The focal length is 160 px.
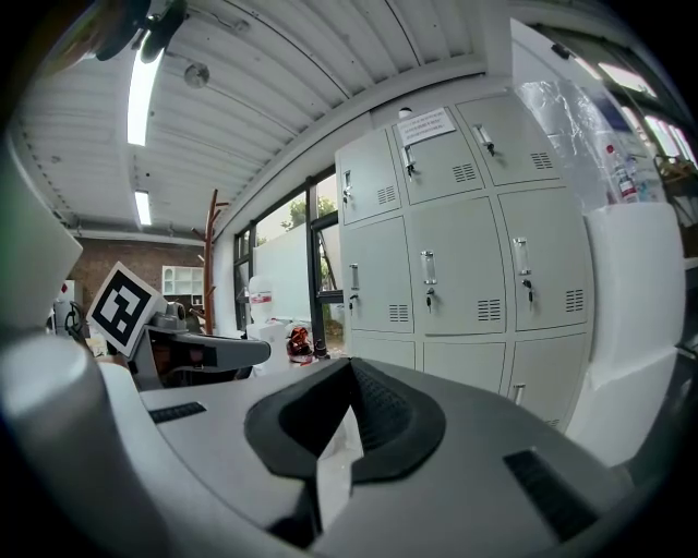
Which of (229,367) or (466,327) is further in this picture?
(466,327)

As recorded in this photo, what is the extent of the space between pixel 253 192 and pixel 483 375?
3.023 metres

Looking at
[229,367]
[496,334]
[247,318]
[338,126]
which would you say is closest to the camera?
[229,367]

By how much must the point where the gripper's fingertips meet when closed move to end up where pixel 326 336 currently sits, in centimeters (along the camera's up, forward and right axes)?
(-59.3, 170.0, -28.7)

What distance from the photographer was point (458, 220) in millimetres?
449

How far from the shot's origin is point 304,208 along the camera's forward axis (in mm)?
2032

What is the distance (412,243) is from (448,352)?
1.242 ft

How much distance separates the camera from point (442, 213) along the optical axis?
477mm

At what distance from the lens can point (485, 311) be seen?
40.5cm

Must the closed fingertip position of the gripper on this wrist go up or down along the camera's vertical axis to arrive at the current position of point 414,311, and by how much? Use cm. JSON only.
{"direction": "down", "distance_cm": 5.3}

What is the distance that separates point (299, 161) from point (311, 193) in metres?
0.402

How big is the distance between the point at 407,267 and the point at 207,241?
946 mm

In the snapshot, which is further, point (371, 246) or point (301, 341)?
point (301, 341)

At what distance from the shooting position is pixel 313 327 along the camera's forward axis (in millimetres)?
1736

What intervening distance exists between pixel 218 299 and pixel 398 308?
4208 mm

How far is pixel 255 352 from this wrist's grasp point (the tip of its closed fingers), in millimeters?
109

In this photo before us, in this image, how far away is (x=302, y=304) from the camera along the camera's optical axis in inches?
76.61

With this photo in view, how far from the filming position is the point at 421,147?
1.650ft

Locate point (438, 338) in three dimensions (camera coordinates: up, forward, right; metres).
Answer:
(-0.190, 0.480, 0.278)

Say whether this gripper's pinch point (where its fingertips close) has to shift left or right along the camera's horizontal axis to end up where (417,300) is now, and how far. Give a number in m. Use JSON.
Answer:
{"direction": "right", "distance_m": 0.221}

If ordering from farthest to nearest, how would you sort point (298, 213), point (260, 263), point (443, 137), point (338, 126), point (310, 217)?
point (260, 263), point (298, 213), point (310, 217), point (338, 126), point (443, 137)

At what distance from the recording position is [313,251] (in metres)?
1.775

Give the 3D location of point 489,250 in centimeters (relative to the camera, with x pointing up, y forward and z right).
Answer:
(8.7, 40.1, 40.2)

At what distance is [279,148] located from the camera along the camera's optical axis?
1628 mm

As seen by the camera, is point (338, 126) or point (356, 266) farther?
point (338, 126)

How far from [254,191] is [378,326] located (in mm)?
2616

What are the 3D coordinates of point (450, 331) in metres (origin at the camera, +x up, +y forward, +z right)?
(-0.164, 0.460, 0.308)
